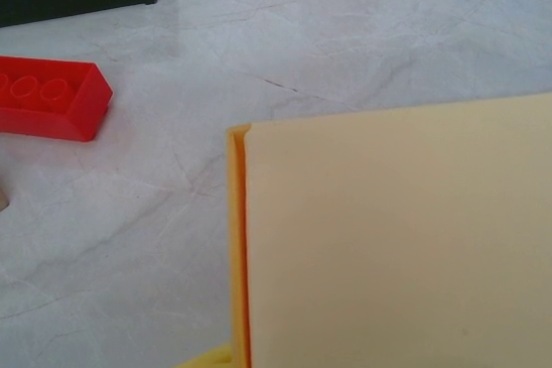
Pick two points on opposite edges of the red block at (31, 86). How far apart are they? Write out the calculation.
Real size ≈ 3.5 cm
Edge pixels: (27, 134), (34, 59)
Size in the image = √((34 - 27)² + (134 - 59)²) = 75 px
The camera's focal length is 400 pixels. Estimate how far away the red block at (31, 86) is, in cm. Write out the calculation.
Distance from the camera = focal length · real size / size in the image = 400 · 3.5 / 75 = 18.7 cm
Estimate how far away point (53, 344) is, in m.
0.149
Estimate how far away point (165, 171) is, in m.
0.178
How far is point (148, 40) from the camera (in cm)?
21.9
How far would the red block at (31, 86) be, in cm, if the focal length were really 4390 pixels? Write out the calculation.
Distance from the camera = focal length · real size / size in the image = 4390 · 3.5 / 75 = 204.9 cm
